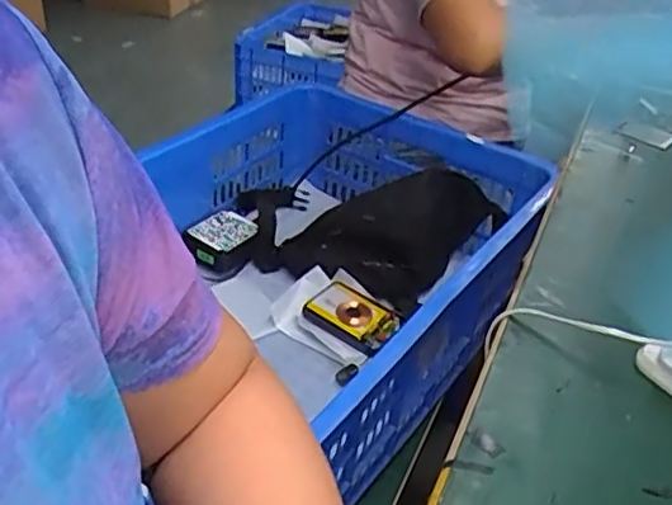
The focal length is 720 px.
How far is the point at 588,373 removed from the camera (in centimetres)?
52.2

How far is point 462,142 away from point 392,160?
10.7 cm

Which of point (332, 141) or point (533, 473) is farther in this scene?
point (332, 141)

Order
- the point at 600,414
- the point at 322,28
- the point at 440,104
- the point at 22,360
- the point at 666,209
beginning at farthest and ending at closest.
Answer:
the point at 322,28
the point at 440,104
the point at 666,209
the point at 600,414
the point at 22,360

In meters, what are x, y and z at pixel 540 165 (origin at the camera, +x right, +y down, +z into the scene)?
(0.239, -0.101, 0.839)

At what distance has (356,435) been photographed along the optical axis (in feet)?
2.023

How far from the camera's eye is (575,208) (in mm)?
700

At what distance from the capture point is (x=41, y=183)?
0.254m

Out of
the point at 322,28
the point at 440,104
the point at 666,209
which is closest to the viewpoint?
the point at 666,209

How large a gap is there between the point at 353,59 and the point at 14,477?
1000 millimetres

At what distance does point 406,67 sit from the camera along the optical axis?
3.657 ft

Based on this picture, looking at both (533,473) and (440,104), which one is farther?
(440,104)

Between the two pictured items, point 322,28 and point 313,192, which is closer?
point 313,192

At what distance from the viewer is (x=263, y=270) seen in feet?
3.046

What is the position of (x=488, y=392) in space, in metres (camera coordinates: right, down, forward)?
(0.106, 0.097, 0.498)

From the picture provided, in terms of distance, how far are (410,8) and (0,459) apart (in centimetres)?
90.8

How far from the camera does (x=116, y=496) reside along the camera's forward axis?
0.286m

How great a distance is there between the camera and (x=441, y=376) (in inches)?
29.42

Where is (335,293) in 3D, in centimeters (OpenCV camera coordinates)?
(-0.1, 4.8, 84.2)

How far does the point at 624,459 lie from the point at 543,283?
0.608 ft

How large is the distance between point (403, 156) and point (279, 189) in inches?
7.48

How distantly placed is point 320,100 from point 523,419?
0.642 metres

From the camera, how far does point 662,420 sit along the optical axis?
0.490 metres
